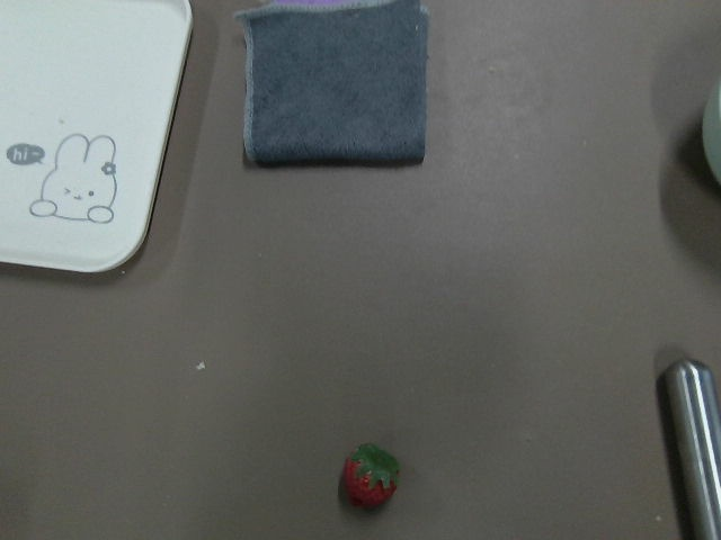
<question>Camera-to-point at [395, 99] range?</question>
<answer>The distance from the camera to the point at [395, 99] comes out to 350mm.</answer>
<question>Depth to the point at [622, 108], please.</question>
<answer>The point at [622, 108] lies at roughly 353mm from the camera.</answer>
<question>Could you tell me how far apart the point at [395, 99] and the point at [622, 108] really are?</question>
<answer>A string stretched from the point at [395, 99] to the point at [622, 108] would measure 154mm.</answer>
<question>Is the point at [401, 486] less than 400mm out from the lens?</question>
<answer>Yes</answer>
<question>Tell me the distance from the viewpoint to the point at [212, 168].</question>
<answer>From the viewpoint of this photo, the point at [212, 168] is 357mm away.</answer>
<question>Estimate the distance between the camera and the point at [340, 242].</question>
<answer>In this image, the depth of the point at [340, 242] is roughly 342mm.</answer>
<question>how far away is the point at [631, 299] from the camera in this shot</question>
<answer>The distance between the lens and the point at [631, 299] is 325mm.</answer>
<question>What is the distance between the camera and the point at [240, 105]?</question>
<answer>The point at [240, 105] appears at a camera distance of 367mm.</answer>
